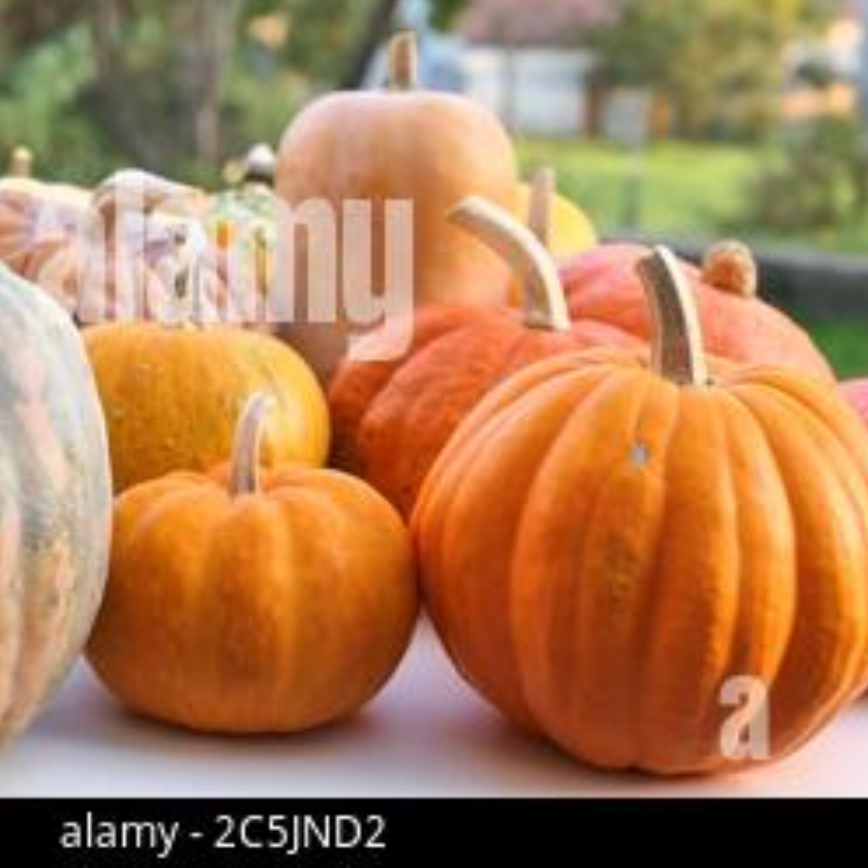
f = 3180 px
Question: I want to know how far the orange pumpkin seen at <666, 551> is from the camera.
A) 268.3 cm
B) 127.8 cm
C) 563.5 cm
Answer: B

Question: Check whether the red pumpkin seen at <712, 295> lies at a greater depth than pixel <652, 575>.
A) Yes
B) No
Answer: A

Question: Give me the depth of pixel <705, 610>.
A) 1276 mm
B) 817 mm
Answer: A

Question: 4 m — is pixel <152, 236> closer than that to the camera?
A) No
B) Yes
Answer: B

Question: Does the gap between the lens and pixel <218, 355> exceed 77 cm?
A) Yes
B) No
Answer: A

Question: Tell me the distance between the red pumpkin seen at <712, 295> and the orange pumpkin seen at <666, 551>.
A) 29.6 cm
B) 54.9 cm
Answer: A

